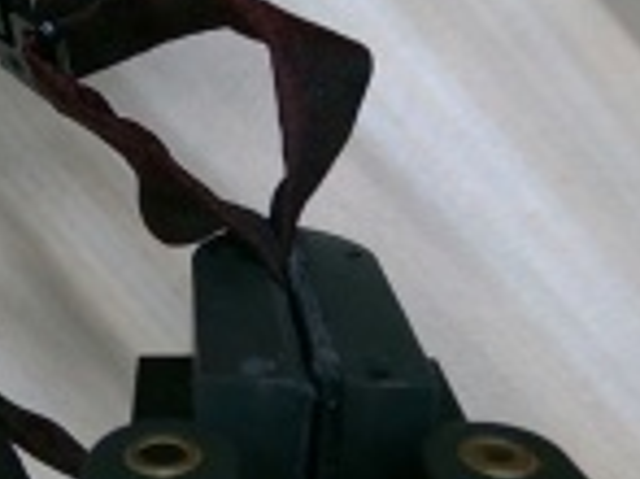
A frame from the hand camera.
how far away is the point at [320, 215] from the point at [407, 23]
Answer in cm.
It's about 4.0 centimeters.
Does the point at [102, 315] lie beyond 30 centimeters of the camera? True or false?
false
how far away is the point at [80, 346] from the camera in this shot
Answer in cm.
About 15.5 centimeters.
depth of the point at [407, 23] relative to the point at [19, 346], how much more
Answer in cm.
The point at [407, 23] sits 2.5 centimeters further back.
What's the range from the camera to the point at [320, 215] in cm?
16.9 centimeters.
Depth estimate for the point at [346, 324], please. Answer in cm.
Depth: 9.0 centimeters.
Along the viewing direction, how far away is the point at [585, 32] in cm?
That's 18.6 centimeters.
